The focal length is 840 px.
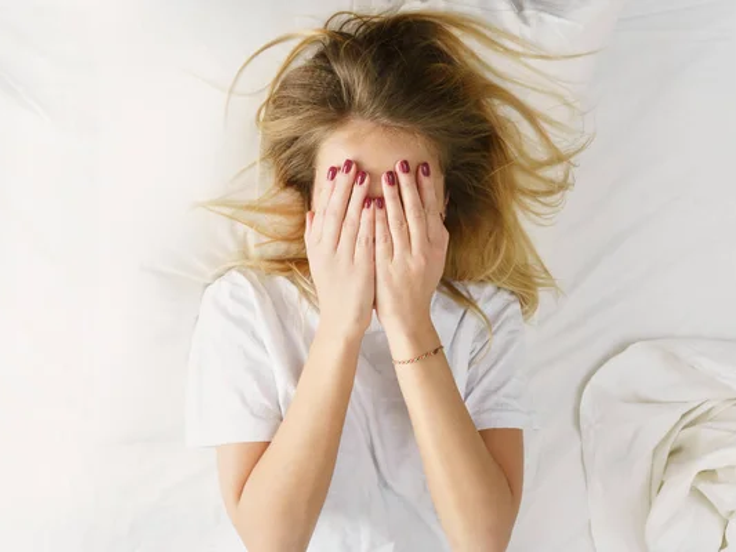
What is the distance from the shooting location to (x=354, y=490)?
1044mm

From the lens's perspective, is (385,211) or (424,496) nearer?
(385,211)

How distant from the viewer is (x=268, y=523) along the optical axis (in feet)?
3.08

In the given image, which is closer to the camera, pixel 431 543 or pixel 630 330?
pixel 431 543

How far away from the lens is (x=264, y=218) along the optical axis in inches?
43.4

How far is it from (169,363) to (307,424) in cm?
26

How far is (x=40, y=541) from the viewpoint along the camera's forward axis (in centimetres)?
109

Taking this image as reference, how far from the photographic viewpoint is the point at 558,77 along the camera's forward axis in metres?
1.17

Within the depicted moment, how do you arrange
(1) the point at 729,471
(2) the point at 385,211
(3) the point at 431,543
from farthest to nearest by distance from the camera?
(1) the point at 729,471 → (3) the point at 431,543 → (2) the point at 385,211

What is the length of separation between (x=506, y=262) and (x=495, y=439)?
0.25 metres

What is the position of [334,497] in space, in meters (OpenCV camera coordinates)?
(-0.04, 0.27, 1.04)

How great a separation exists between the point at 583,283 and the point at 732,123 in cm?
34

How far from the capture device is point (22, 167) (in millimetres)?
1030

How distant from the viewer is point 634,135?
1276mm

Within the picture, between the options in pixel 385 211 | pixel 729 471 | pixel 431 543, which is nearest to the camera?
pixel 385 211

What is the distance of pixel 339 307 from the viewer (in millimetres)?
948

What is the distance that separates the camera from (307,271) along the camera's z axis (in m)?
1.05

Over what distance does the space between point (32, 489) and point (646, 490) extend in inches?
34.7

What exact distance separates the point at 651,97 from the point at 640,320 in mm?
340

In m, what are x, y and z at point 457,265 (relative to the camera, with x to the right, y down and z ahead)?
(0.12, -0.01, 1.13)

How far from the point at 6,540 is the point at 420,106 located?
76cm

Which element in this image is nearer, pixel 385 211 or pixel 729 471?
pixel 385 211

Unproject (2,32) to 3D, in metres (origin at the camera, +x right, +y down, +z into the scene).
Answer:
(-0.44, -0.29, 1.01)
